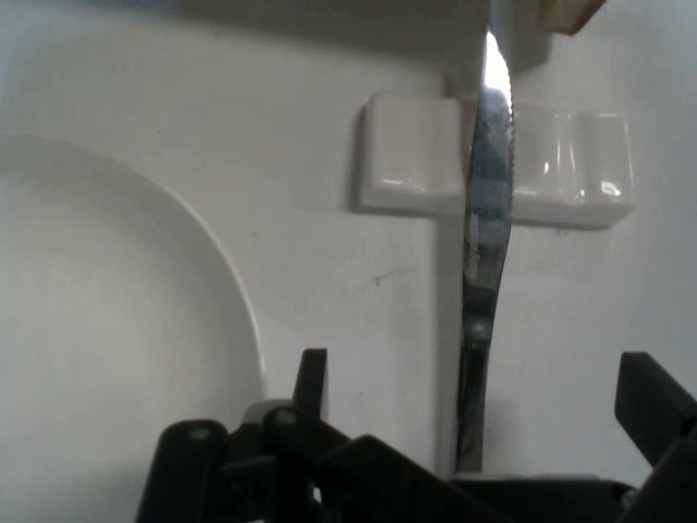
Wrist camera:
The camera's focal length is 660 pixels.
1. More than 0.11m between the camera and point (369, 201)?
Yes
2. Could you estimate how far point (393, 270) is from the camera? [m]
0.251m
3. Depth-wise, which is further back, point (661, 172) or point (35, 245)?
Point (661, 172)
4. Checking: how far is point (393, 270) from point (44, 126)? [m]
0.143m
